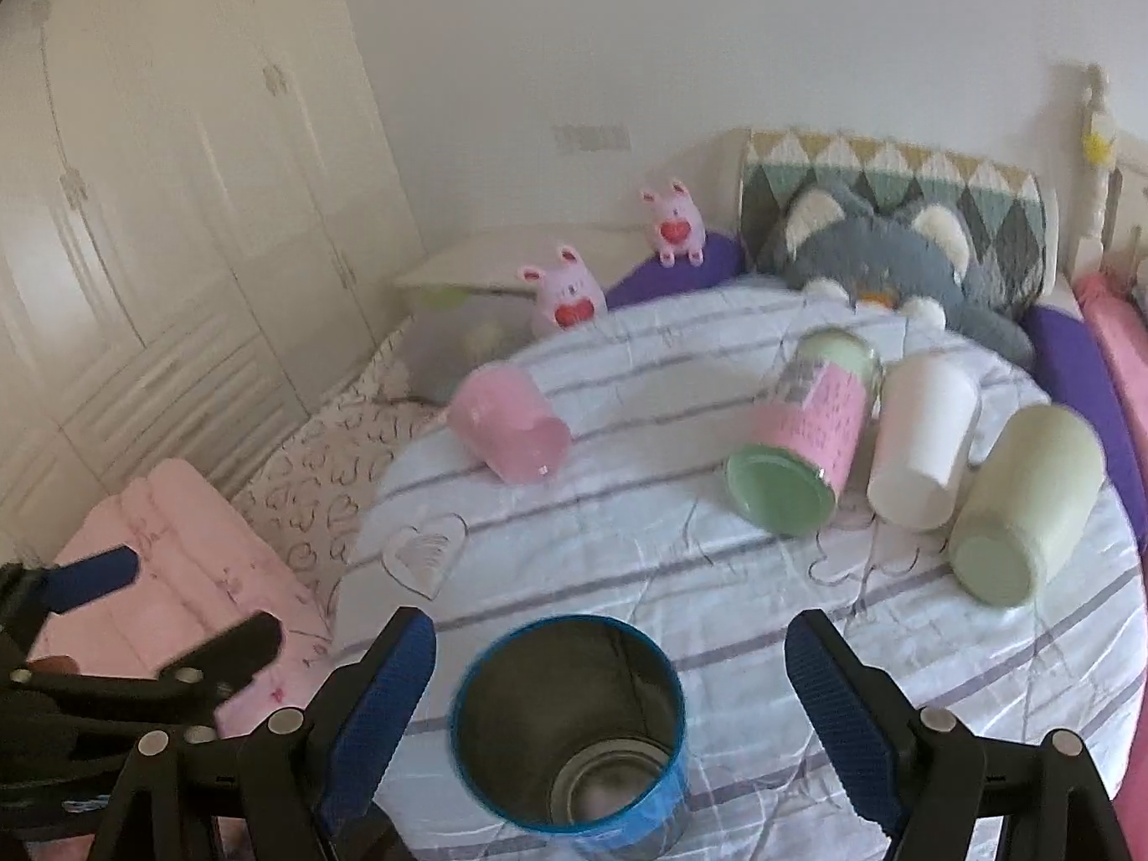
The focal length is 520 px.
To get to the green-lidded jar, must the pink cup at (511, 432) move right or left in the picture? right
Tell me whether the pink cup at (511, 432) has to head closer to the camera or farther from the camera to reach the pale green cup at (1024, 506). closer
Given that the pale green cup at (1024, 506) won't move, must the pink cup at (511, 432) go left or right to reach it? right
